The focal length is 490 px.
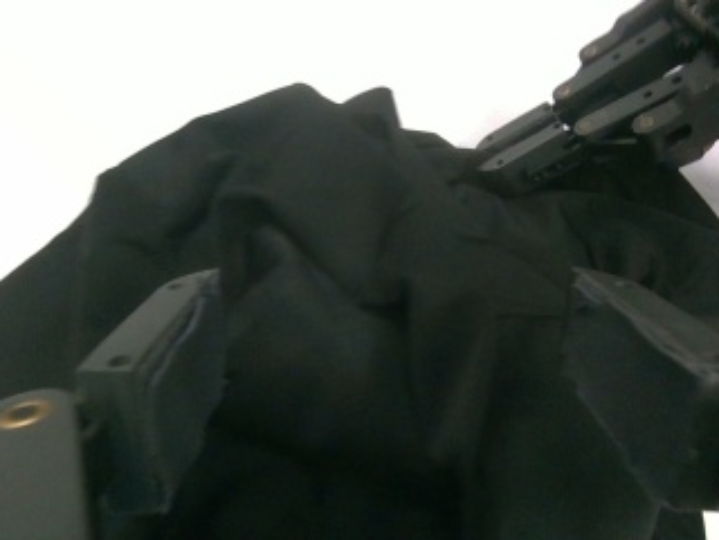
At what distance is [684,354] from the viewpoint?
7.2cm

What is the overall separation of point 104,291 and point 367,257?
0.098 meters

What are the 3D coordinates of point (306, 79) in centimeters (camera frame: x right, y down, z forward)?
(-3.0, -10.7, 27.3)

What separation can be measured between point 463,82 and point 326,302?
185 mm

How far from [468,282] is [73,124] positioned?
19.7cm

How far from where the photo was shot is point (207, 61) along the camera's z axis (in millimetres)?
270

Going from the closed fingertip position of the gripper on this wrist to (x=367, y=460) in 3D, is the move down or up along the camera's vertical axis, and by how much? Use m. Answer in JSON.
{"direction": "down", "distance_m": 0.051}

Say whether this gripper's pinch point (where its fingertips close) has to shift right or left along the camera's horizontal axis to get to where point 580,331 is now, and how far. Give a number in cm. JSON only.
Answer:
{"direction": "right", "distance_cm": 3.6}

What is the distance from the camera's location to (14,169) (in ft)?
0.678

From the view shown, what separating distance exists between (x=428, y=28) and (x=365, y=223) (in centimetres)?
19.3

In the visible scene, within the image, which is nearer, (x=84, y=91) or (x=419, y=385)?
(x=419, y=385)

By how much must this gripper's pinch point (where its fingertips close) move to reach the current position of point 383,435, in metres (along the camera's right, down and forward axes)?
(0.000, 0.045, 0.038)

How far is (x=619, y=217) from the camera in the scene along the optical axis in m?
0.222

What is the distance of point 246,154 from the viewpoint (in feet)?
0.686

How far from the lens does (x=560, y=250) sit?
0.212 m

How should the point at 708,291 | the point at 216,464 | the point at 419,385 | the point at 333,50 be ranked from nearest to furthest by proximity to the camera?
the point at 216,464
the point at 419,385
the point at 708,291
the point at 333,50

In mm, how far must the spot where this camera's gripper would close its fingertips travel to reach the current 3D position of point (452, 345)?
68

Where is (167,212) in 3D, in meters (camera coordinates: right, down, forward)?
(-0.077, -0.023, 0.191)

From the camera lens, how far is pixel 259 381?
15.6 centimetres

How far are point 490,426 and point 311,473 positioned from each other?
61 millimetres

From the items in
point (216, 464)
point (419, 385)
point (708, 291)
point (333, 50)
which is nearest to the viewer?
point (216, 464)

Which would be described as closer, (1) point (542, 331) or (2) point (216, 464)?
(2) point (216, 464)

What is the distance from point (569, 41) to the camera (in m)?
0.339

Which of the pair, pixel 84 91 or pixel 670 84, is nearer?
pixel 670 84

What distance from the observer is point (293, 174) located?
0.672 feet

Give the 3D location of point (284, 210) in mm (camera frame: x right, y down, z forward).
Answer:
(-31, -24, 196)

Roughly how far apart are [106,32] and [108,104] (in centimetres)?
6.6
